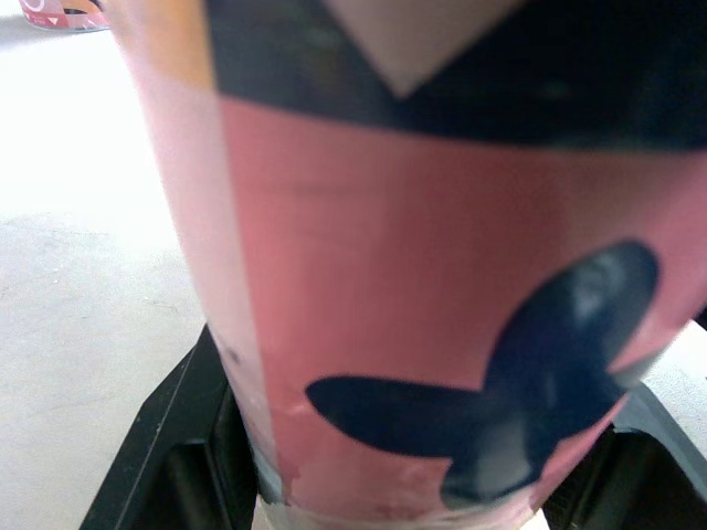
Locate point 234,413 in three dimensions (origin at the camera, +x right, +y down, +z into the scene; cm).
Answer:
(-1.7, 2.1, 6.3)

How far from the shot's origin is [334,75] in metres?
0.038

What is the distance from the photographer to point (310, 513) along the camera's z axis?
0.064 m

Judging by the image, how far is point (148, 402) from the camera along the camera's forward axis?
0.062 meters

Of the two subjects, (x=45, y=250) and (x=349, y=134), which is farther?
(x=45, y=250)

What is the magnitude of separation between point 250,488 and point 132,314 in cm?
8.0

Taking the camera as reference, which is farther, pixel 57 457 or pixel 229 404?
pixel 57 457

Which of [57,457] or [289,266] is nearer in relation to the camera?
[289,266]

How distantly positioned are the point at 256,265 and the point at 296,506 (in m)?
0.039

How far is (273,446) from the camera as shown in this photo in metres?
0.061

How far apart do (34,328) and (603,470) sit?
5.56 inches

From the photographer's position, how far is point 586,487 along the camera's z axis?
0.208ft

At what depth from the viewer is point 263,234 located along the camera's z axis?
0.049 meters

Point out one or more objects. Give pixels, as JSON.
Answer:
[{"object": "tube", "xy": [443, 331]}]

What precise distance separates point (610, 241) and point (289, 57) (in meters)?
0.037

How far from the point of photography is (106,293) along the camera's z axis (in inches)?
5.27

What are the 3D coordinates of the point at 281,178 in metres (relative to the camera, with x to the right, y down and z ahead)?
(-0.007, -0.009, 0.044)

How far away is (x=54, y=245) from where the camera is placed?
0.148 meters
